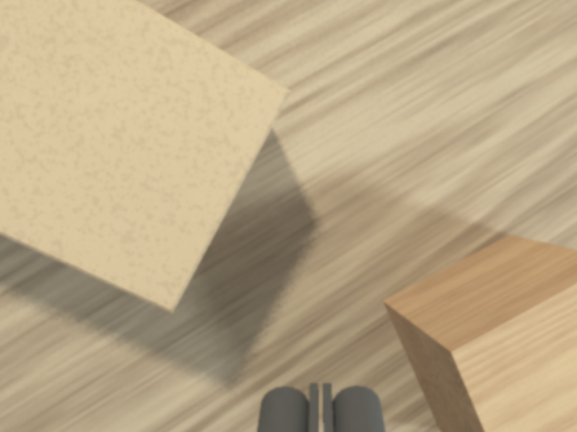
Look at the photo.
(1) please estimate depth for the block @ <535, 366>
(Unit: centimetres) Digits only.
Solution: 14.0
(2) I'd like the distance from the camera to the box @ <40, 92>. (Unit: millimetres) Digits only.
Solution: 115
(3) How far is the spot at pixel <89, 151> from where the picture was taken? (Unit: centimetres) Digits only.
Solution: 11.8
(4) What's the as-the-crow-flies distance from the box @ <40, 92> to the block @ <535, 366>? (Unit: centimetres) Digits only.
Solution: 13.4
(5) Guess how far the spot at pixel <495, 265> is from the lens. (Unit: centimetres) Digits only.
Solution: 17.4
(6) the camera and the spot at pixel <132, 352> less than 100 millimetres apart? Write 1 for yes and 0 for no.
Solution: 0
